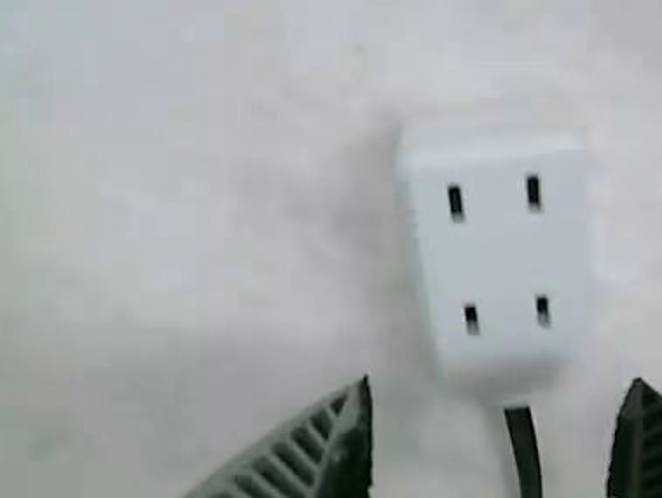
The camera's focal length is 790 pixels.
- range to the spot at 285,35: 13.5 cm
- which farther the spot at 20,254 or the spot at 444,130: the spot at 20,254
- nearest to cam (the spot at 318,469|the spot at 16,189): the spot at 318,469
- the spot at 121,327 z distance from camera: 16.3 cm
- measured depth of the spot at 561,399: 16.2 cm
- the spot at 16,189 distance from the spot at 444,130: 7.8 cm
